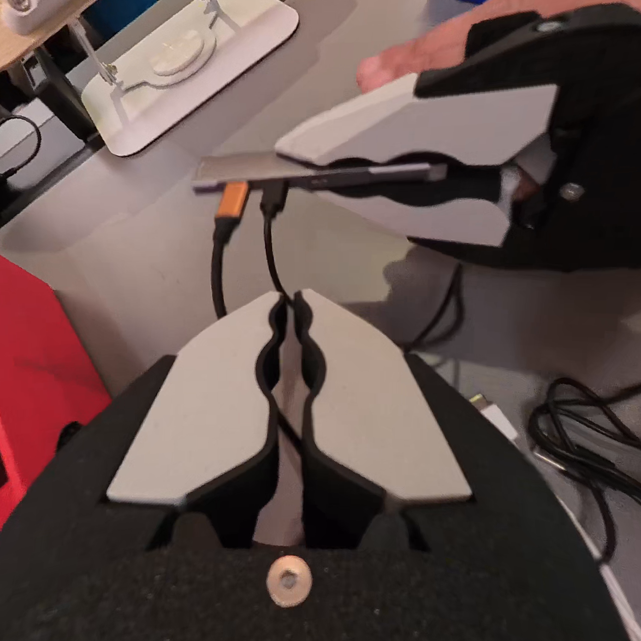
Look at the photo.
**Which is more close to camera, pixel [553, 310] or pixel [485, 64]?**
pixel [485, 64]

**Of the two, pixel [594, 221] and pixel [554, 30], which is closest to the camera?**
pixel [554, 30]

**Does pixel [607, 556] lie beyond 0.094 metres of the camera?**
yes

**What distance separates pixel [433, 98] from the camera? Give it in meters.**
approx. 0.123 metres

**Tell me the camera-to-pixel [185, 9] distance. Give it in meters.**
approx. 0.418 metres

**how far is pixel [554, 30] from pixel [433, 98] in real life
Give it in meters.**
approx. 0.032 metres

